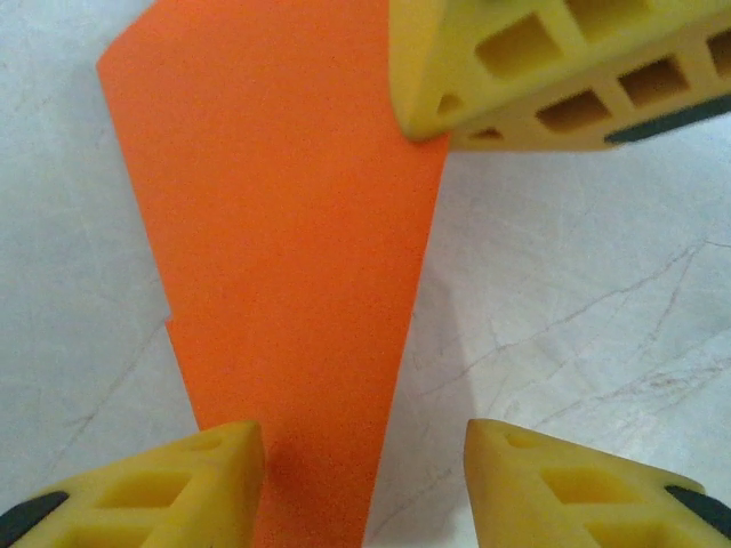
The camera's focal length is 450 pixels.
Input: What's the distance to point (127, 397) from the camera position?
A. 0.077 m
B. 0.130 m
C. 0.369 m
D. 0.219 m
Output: B
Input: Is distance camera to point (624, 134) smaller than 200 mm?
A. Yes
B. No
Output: A
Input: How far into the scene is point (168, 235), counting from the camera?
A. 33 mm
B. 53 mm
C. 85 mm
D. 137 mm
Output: D
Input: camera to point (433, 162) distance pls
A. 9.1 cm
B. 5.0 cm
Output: A
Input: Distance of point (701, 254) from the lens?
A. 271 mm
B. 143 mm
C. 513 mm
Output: B
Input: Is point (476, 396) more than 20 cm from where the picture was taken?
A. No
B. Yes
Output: A
